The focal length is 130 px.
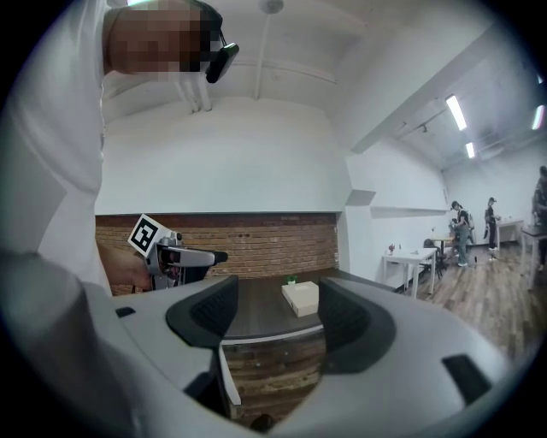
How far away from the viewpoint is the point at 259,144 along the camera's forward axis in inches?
52.47

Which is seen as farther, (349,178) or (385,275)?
(385,275)

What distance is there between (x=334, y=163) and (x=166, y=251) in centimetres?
171.5

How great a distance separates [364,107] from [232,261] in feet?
7.085

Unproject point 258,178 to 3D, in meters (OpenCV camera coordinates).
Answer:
(-0.200, -0.380, 1.268)

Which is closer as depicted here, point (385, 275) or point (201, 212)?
point (201, 212)

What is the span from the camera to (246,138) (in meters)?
1.314

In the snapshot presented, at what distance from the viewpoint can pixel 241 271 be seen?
1.226 metres

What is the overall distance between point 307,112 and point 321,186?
120.1cm

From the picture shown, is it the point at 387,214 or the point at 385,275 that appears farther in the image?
the point at 387,214

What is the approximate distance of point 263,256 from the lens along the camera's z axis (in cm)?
129.8

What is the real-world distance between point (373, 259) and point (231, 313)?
180.7 cm

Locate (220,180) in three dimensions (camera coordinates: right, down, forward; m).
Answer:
(-0.564, -0.353, 1.186)

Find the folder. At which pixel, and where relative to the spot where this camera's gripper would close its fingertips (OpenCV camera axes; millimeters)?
(302, 298), offset (147, 432, 578)

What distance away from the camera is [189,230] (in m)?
1.177

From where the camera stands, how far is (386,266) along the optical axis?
1562 millimetres

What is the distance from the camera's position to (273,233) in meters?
1.357

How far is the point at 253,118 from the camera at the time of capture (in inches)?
54.30
